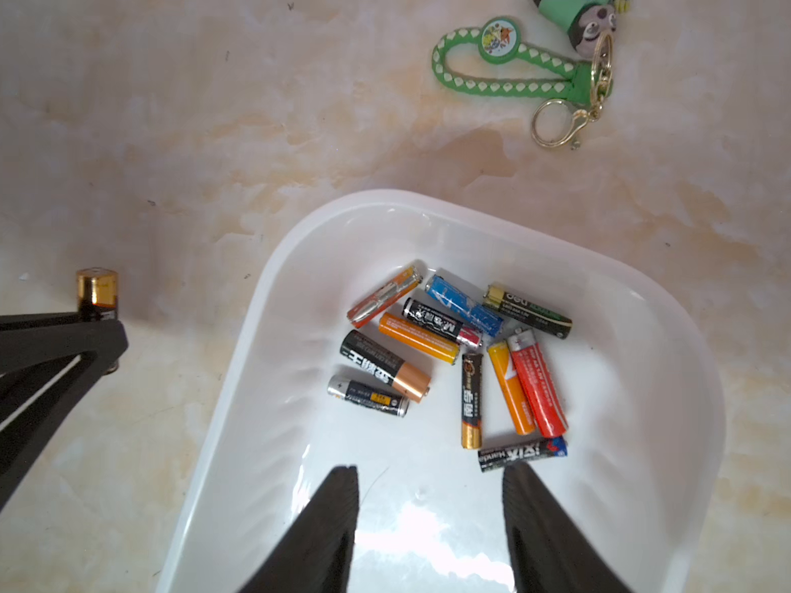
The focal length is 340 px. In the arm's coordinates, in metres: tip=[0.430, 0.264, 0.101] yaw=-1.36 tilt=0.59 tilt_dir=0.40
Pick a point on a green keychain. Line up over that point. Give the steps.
Green keychain: at (579, 89)
Spot straight below the gripper: (448, 420)
Gap right in the image ≈ 0.069 m
Gap up in the image ≈ 0.159 m
Image right, in the arm's axes = (cos(yaw), sin(yaw)) = (cos(-1.36), sin(-1.36)) = (0.209, -0.978)
Image up, in the arm's axes = (-sin(yaw), cos(yaw)) = (0.978, 0.209)
Move = gap right * image right + gap up * image up = 0.069 * (0.209, -0.978) + 0.159 * (0.978, 0.209) = (0.170, -0.034) m
Target = tip + move = (0.430, 0.264) + (0.170, -0.034) = (0.600, 0.230) m
Distance to move = sqrt(0.170^2 + (-0.034)^2) = 0.173 m
Lined up already (within 0.02 m)? 0.173 >= 0.02, so no
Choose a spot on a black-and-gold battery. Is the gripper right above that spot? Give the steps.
Black-and-gold battery: at (471, 358)
Spot straight below the gripper: (448, 420)
Gap right in the image ≈ 0.013 m
Gap up in the image ≈ 0.031 m
Image right, in the arm's axes = (cos(yaw), sin(yaw)) = (cos(-1.36), sin(-1.36)) = (0.209, -0.978)
Image up, in the arm's axes = (-sin(yaw), cos(yaw)) = (0.978, 0.209)
Move = gap right * image right + gap up * image up = 0.013 * (0.209, -0.978) + 0.031 * (0.978, 0.209) = (0.033, -0.006) m
Target = tip + move = (0.430, 0.264) + (0.033, -0.006) = (0.463, 0.258) m
Distance to move = sqrt(0.033^2 + (-0.006)^2) = 0.034 m
Lined up (within 0.02 m)? 0.034 >= 0.02, so no
